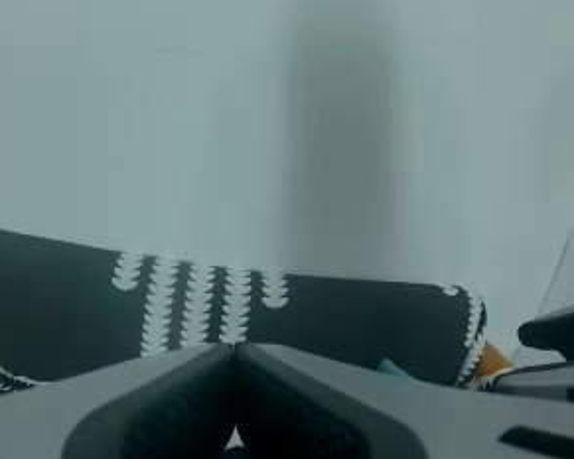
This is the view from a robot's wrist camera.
Do you think the point at (101, 131) or the point at (458, 245) is closer to the camera?

point at (101, 131)

Based on this photo, what's the distance between the point at (458, 245) and the point at (101, 131)? (in m)

0.767

How far away from the viewer does the point at (30, 154) sit? (in m)

0.423

how far away is the point at (239, 223) from the point at (381, 266)
(in m)

0.309

From where this photo was taken, how far away is the point at (381, 266)? (in m)

0.628

